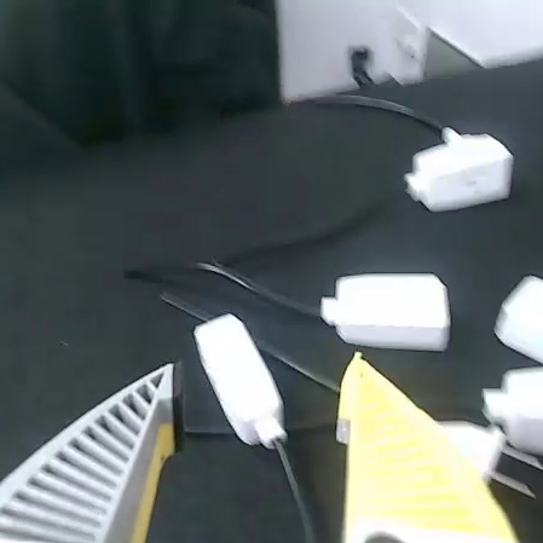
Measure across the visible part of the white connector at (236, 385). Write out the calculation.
Physical size ≈ 2.5 cm
Edges: (216, 395), (268, 370)
Size in the image = sqrt((268 - 216)^2 + (395 - 370)^2) = 58 px
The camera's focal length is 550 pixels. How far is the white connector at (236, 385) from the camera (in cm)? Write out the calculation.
Distance = focal length * physical size / size in the image = 550 * 2.5 / 58 = 23.7 cm
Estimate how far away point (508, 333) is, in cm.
25.5
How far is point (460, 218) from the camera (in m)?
0.338
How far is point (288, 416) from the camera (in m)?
0.254
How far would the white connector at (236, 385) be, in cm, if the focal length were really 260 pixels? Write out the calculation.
Distance = focal length * physical size / size in the image = 260 * 2.5 / 58 = 11.2 cm
